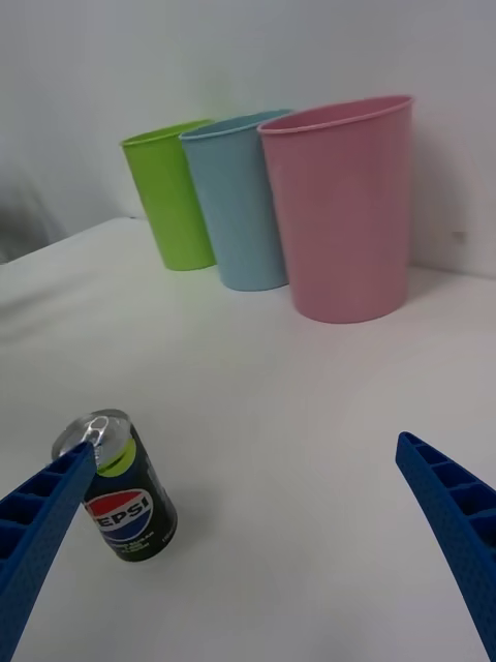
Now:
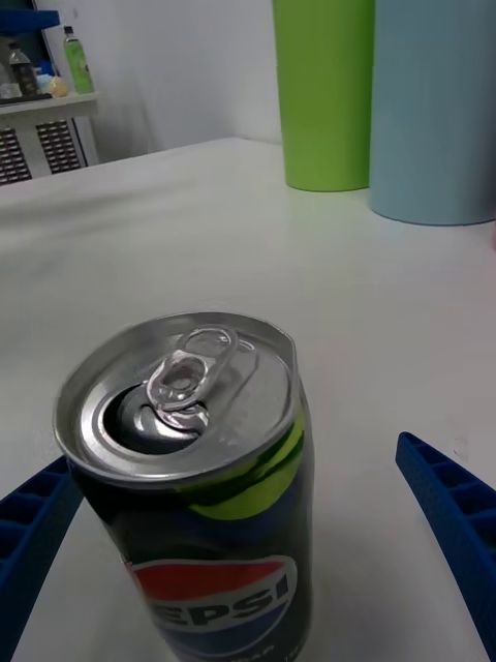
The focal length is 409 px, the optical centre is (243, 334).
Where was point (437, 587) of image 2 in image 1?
[231, 498]
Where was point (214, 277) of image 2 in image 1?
[117, 359]
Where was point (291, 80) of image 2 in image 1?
[147, 199]
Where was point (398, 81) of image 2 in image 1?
[210, 207]
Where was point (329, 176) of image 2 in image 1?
[191, 258]
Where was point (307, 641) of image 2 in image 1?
[176, 535]
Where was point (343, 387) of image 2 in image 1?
[196, 416]
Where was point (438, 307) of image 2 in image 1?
[253, 353]
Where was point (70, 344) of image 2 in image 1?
[28, 430]
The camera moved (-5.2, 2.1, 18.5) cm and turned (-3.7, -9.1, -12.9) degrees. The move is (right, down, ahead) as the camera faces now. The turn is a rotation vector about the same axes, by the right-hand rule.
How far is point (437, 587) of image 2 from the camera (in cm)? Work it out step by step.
Same point in image 1: (231, 498)
Lens distortion: small
With the camera's turn undone = (231, 498) rotated by (3.7, 9.1, 12.9) degrees = (262, 469)
Parallax in x = 262 - 437 = -175 px
Pixels from centre = 262 - 243 = 19 px
Depth = (focal length * move right - pixels from centre * move ahead) / parallax = (409 * (-5.2) - 19 * 18.5) / (-175) = (-2126.8 - 351.5) / (-175) = -2478.3 / (-175) = 14.2 cm
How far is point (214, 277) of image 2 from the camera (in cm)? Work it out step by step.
Same point in image 1: (117, 359)
Lens distortion: small
With the camera's turn undone = (117, 359) rotated by (3.7, 9.1, 12.9) degrees = (185, 312)
Parallax in y = 312 - 277 = 35 px
Pixels from centre = 312 - 334 = -22 px
Depth = (focal length * move down - pixels from centre * move ahead) / parallax = (409 * 2.1 - (-22) * 18.5) / 35 = (858.9 - (-407)) / 35 = 1265.9 / 35 = 36.2 cm
